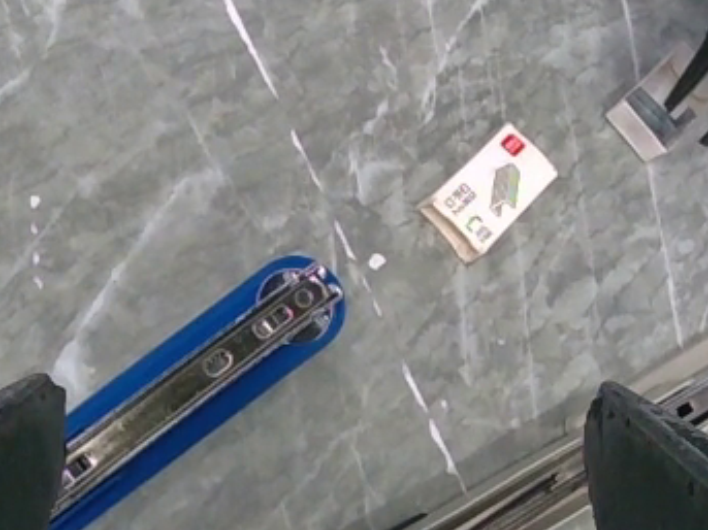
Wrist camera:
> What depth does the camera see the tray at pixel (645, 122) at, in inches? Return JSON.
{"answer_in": 15.8}
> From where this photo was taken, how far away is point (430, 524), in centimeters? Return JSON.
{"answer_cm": 30.6}
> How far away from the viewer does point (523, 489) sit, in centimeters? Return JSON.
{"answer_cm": 31.8}
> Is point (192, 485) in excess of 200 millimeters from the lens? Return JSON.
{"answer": true}
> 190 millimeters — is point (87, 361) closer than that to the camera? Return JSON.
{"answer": false}
